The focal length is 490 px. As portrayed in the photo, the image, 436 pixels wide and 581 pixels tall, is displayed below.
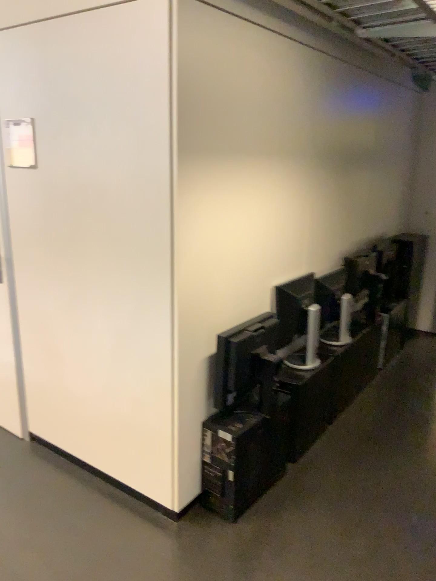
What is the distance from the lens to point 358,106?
3053 millimetres

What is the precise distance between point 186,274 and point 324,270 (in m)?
1.38

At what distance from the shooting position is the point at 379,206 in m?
3.73

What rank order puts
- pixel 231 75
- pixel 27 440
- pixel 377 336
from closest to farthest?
1. pixel 231 75
2. pixel 27 440
3. pixel 377 336

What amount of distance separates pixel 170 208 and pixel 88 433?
127 cm

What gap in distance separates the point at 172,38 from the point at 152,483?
181 centimetres

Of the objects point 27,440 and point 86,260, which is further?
point 27,440

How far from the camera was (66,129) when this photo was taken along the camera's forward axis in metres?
2.03

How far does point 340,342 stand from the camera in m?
3.01

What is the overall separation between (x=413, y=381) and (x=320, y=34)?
2385mm

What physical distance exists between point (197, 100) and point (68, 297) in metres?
1.07

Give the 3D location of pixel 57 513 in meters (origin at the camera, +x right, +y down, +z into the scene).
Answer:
(-0.72, 1.03, 2.18)

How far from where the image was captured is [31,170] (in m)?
2.24

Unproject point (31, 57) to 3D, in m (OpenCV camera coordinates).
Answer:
(-0.79, -0.97, 2.06)

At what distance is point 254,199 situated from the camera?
2240mm

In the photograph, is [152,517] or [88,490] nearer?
[152,517]

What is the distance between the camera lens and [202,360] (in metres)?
2.07

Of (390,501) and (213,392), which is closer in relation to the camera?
(213,392)

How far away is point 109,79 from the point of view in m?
1.83

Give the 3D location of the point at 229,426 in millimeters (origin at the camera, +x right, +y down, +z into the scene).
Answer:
(53, 622, 2117)

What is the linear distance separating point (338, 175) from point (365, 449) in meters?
1.63

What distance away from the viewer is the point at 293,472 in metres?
2.50

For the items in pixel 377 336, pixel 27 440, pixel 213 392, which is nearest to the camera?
pixel 213 392
